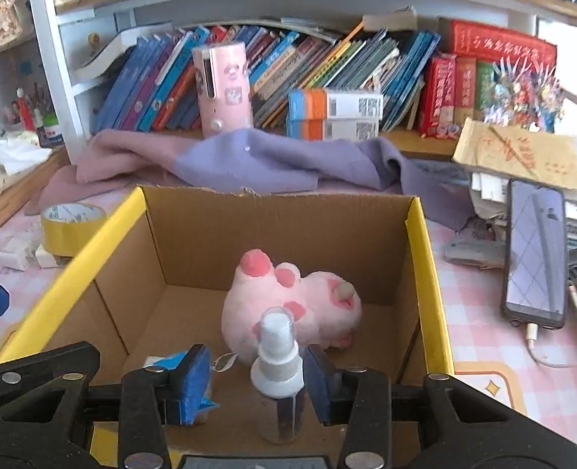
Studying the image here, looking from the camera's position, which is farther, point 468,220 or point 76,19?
point 76,19

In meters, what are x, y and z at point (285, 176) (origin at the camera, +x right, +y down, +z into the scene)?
(-0.003, -0.080, 0.517)

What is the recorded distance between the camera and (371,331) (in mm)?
320

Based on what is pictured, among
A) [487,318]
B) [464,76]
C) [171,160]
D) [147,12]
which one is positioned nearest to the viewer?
[487,318]

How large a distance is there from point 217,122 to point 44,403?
0.543m

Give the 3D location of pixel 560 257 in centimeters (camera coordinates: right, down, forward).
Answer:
(28.6, 1.8, 31.8)

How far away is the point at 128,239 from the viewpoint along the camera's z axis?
29.4cm

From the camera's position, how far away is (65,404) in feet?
0.214

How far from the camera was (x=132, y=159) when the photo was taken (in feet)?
1.763

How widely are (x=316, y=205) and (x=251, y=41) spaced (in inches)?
15.75

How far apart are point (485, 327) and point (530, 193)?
6.44 inches

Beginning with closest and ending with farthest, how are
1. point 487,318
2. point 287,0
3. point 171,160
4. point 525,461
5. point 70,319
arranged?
point 525,461
point 70,319
point 487,318
point 171,160
point 287,0

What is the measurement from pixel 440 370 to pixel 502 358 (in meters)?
0.181

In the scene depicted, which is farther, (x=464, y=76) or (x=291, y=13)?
(x=291, y=13)

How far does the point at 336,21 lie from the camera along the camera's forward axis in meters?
0.630

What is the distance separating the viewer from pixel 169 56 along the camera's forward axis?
1.943ft

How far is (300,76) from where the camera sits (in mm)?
588

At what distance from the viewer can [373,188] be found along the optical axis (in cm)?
52.3

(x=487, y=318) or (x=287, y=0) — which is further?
(x=287, y=0)

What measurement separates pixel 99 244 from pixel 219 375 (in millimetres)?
140

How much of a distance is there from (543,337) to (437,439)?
332mm

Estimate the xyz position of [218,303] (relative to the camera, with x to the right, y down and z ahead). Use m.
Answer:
(-0.068, 0.066, 0.354)

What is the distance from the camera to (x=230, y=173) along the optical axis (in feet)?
1.638
